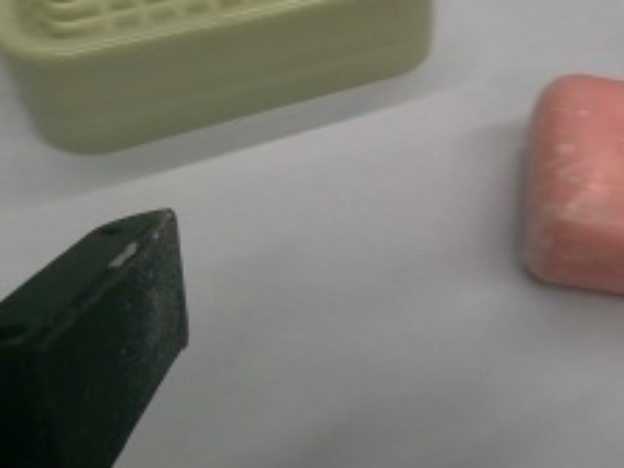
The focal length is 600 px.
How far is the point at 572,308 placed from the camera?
141mm

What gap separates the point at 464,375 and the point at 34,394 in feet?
0.312

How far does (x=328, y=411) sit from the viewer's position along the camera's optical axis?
0.430 ft

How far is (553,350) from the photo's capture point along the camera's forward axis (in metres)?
0.136

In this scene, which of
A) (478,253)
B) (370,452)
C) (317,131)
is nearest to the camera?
(370,452)

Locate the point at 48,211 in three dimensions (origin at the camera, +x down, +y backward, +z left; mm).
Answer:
(-6, -160, 66)

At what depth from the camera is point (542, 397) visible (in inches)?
5.15

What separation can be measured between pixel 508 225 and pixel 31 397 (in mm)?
122

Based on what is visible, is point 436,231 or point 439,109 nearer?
point 436,231

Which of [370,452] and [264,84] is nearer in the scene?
[370,452]

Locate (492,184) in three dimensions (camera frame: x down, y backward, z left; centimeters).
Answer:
(-1.4, -16.1, -5.0)

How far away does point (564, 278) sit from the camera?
0.136 meters

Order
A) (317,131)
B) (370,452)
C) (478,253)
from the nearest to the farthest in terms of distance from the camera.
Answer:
(370,452), (478,253), (317,131)

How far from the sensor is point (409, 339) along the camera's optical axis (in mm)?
139

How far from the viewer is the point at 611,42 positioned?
0.190 metres

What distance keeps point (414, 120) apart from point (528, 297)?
6.2cm

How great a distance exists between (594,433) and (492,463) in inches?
0.95

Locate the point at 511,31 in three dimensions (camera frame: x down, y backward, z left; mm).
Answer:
(-68, -193, -67)

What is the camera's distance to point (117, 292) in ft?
0.247

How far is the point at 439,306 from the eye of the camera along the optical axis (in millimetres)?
143

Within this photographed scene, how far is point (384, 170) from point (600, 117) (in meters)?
0.058

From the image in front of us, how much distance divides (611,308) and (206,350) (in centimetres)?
9.7

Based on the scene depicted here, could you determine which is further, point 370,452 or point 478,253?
point 478,253
